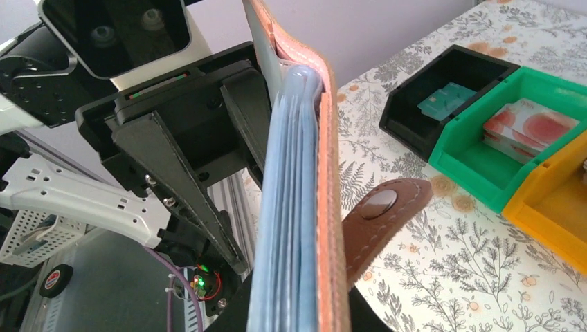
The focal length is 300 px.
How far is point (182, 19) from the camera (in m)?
0.12
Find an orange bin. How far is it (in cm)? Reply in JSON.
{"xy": [557, 182], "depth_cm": 36.4}
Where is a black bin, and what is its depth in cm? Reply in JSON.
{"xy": [463, 67], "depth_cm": 50.0}
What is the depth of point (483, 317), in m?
0.34
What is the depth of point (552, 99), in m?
0.40
